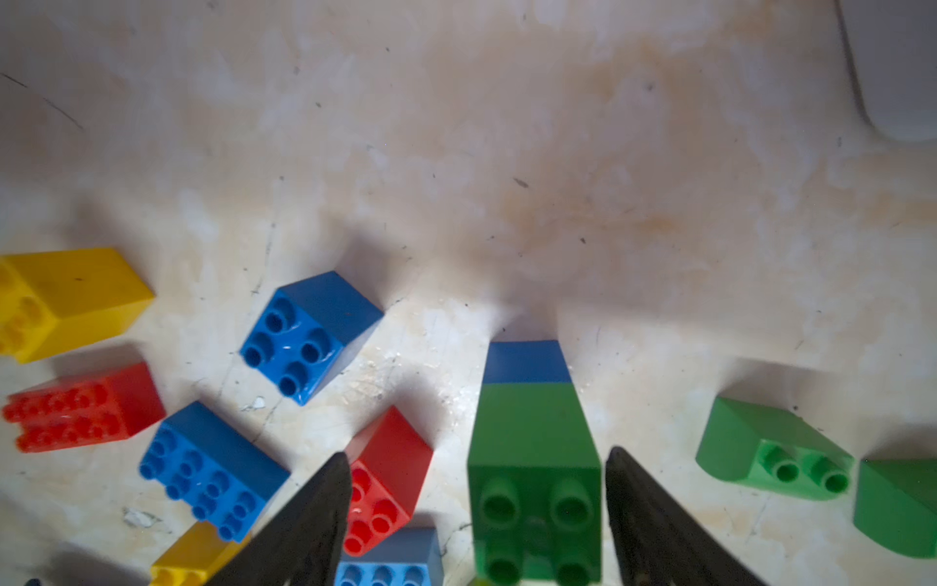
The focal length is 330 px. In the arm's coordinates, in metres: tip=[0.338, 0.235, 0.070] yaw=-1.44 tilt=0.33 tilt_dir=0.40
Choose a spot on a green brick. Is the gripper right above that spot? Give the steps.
Green brick: pixel (532, 440)
Where the gripper would land: (474, 475)
Gap right in the image ≈ 0.015 m
Gap up in the image ≈ 0.017 m
Image right, in the arm's axes = (cos(yaw), sin(yaw)) = (cos(-1.44), sin(-1.44)) = (0.130, -0.991)
Image up, in the arm's axes = (-sin(yaw), cos(yaw)) = (0.991, 0.130)
Move = gap right · image right + gap up · image up = 0.015 · (0.130, -0.991) + 0.017 · (0.991, 0.130) = (0.019, -0.013) m
New position = tip + move = (0.338, 0.235) + (0.019, -0.013) = (0.357, 0.222) m
Distance to move = √(0.019² + (-0.013)²) = 0.023 m
Lined up (within 0.02 m)? 0.023 ≥ 0.02, so no
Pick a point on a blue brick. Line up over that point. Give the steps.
Blue brick: pixel (524, 363)
Where the gripper would land: (474, 475)
Gap right in the image ≈ 0.016 m
Gap up in the image ≈ 0.019 m
Image right, in the arm's axes = (cos(yaw), sin(yaw)) = (cos(-1.44), sin(-1.44)) = (0.130, -0.991)
Image up, in the arm's axes = (-sin(yaw), cos(yaw)) = (0.991, 0.130)
Move = gap right · image right + gap up · image up = 0.016 · (0.130, -0.991) + 0.019 · (0.991, 0.130) = (0.021, -0.013) m
New position = tip + move = (0.338, 0.235) + (0.021, -0.013) = (0.359, 0.222) m
Distance to move = √(0.021² + (-0.013)²) = 0.025 m
Lined up before moving (within 0.02 m)? 0.025 ≥ 0.02, so no
